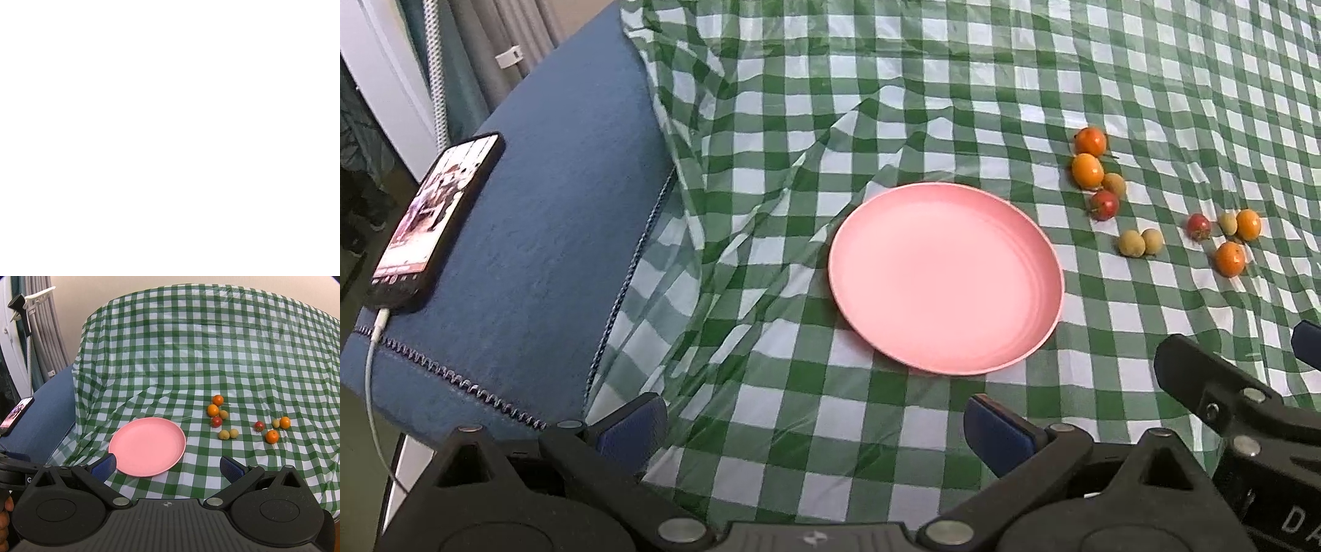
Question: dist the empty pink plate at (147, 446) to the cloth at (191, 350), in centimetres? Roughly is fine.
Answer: 42 cm

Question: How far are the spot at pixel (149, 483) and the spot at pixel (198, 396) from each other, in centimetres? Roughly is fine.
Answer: 36 cm

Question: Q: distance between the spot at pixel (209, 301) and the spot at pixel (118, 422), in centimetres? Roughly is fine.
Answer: 61 cm

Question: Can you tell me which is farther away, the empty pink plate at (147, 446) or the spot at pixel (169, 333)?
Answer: The spot at pixel (169, 333)

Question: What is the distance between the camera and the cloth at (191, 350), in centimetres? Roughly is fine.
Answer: 60 cm

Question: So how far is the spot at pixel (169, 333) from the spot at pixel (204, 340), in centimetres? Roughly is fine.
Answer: 14 cm

